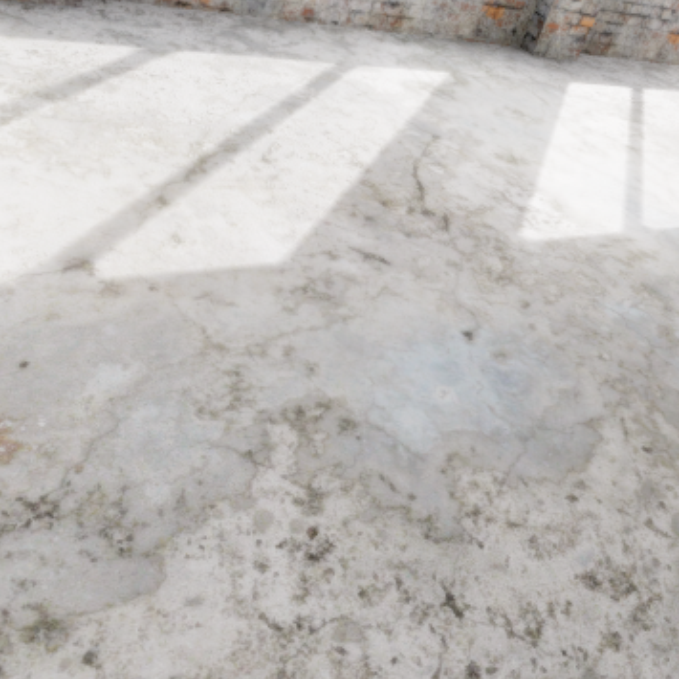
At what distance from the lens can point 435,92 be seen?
4653 millimetres

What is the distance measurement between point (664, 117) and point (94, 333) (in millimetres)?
5437

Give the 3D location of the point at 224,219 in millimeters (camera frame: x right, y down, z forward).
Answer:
(-499, -521, 2847)

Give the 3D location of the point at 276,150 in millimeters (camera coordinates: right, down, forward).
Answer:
(-322, -995, 3442)

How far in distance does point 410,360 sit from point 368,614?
1058 millimetres

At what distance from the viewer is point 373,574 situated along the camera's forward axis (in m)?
1.67

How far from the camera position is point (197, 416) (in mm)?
1980

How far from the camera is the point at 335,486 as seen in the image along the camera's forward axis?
187cm

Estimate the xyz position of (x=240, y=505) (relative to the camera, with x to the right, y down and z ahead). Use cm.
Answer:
(-28, 49, 176)

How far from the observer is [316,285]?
2621 millimetres

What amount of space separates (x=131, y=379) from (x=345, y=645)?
1.09m

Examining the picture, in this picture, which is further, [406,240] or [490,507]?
[406,240]

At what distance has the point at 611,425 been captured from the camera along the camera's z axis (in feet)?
7.67

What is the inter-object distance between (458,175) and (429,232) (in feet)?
2.48

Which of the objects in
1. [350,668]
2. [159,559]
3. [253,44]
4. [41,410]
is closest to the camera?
[350,668]

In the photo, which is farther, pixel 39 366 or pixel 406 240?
pixel 406 240

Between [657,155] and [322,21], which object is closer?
[657,155]

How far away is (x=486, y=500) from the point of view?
6.38ft

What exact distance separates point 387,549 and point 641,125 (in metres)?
4.90

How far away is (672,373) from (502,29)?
14.5ft

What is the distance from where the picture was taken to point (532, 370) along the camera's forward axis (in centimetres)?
250

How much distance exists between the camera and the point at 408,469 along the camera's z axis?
1.98 metres

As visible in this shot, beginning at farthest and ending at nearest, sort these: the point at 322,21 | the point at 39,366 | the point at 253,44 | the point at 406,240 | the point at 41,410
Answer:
the point at 322,21 > the point at 253,44 > the point at 406,240 > the point at 39,366 > the point at 41,410
